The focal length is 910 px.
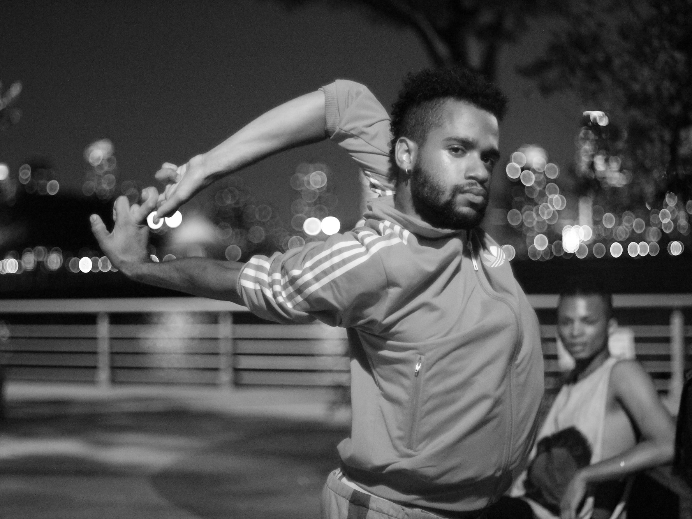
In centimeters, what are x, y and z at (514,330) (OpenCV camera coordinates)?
(35, 15, 188)

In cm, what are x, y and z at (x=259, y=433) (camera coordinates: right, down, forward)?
(-78, 157, 817)

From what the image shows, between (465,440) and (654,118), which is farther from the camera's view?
(654,118)

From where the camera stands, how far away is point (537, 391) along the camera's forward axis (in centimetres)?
196

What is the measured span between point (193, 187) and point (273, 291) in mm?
352

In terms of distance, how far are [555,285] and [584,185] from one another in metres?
36.7

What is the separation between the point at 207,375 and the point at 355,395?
96.4ft

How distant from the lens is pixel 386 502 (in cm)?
191

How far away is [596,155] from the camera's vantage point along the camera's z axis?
22.1ft

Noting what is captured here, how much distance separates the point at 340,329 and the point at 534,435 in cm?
912

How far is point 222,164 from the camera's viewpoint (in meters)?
2.10

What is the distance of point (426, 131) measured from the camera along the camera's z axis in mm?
1948

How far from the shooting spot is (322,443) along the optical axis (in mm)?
7690

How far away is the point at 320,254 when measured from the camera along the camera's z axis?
5.99 feet

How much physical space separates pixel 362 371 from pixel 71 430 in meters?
7.08

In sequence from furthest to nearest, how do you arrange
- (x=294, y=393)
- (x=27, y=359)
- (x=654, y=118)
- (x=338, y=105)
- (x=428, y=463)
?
1. (x=27, y=359)
2. (x=294, y=393)
3. (x=654, y=118)
4. (x=338, y=105)
5. (x=428, y=463)

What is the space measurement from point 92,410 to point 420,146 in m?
8.50

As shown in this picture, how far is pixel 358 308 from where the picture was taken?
1.82m

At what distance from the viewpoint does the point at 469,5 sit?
1326 cm

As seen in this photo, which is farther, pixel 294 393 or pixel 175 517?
pixel 294 393

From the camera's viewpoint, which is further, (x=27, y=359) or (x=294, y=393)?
(x=27, y=359)

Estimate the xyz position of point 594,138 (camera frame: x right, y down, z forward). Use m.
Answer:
(1.81, -0.89, 6.64)

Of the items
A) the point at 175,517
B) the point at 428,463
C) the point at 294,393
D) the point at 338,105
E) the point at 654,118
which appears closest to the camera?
the point at 428,463
